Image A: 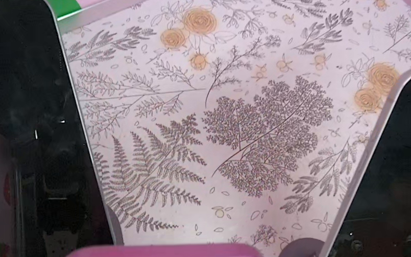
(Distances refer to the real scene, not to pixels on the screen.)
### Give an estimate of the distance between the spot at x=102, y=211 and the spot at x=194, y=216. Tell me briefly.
Around 11.1cm.

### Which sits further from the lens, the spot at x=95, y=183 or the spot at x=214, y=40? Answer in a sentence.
The spot at x=214, y=40 is further away.

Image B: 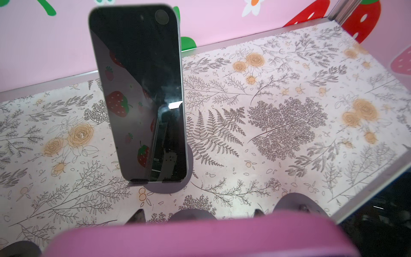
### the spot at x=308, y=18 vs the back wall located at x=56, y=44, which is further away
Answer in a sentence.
That's the spot at x=308, y=18.

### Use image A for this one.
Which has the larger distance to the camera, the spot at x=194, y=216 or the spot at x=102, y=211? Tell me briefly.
The spot at x=194, y=216.

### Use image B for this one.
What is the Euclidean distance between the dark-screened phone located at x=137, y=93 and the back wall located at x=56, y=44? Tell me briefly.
roughly 26.3cm

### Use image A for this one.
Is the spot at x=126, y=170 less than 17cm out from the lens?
no

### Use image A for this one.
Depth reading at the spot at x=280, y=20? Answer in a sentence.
The spot at x=280, y=20 sits about 43.6cm away.

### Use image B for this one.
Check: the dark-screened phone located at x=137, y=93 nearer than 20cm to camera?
yes

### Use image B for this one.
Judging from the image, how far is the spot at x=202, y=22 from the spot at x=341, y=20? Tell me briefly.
Estimated: 40.4cm.

